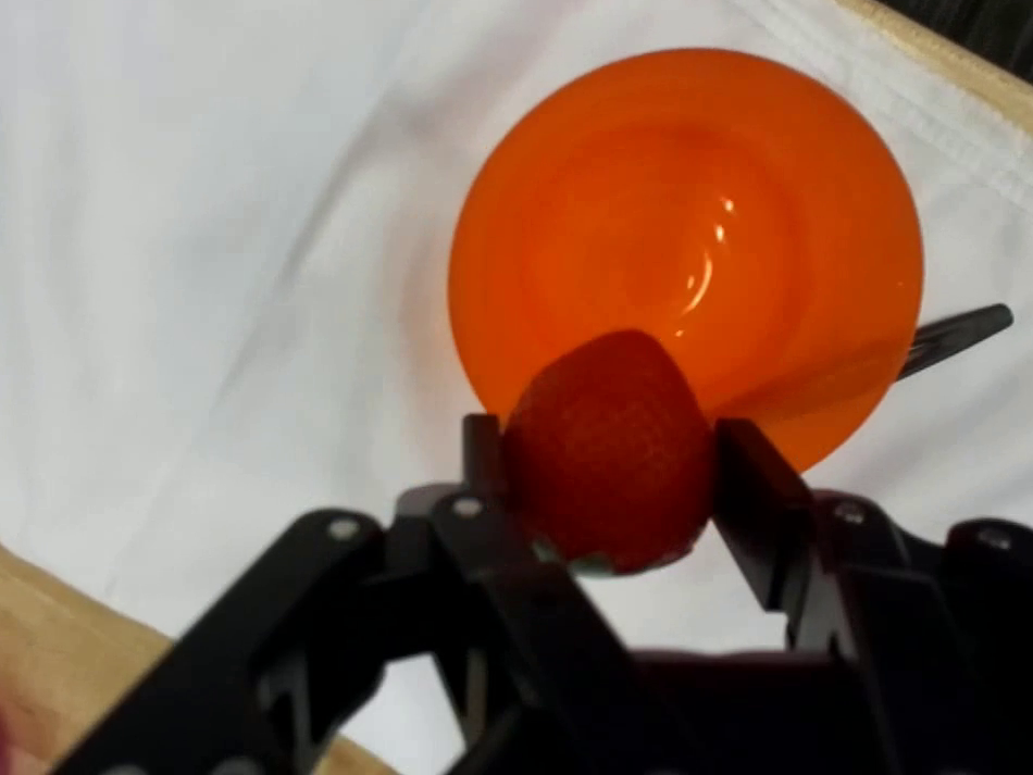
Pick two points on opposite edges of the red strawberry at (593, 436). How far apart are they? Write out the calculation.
Real size ≈ 4.6 cm
Edge pixels: (546, 367), (676, 559)
Apparent size = √((676 − 546)² + (559 − 367)²) = 232 px
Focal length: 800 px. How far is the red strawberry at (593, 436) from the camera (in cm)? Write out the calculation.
Depth = focal length × real size ÷ apparent size = 800 × 4.6 ÷ 232 = 15.9 cm
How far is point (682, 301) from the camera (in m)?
0.233
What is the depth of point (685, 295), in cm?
23.3
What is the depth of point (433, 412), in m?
0.269
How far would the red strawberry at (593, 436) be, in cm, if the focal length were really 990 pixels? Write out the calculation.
Depth = focal length × real size ÷ apparent size = 990 × 4.6 ÷ 232 = 19.6 cm
